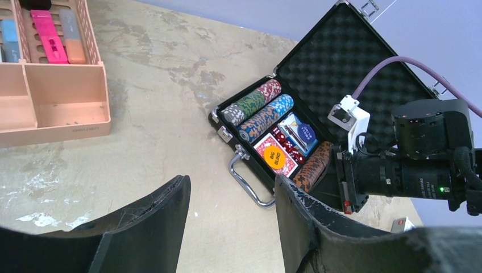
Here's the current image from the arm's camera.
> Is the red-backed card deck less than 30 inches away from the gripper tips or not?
yes
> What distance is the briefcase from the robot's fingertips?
14.0 inches
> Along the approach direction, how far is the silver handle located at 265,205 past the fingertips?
5.0 inches
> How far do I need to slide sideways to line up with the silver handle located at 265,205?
1.8 inches right
